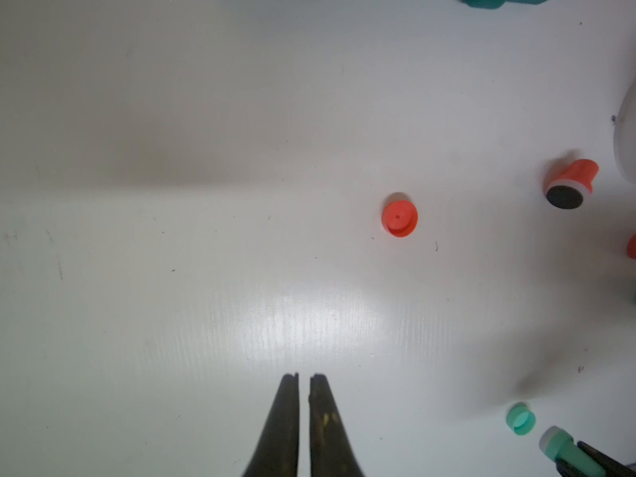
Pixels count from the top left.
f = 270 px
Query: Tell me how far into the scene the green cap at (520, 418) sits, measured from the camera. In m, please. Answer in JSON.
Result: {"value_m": 0.277}
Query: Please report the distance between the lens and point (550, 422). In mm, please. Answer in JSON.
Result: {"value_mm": 294}
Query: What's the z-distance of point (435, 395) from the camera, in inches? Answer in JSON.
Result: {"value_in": 9.9}
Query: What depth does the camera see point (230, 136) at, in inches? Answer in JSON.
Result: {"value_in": 6.8}
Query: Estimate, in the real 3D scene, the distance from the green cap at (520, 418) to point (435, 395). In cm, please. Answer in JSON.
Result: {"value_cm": 10.2}
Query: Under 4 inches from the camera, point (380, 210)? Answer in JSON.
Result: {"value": false}
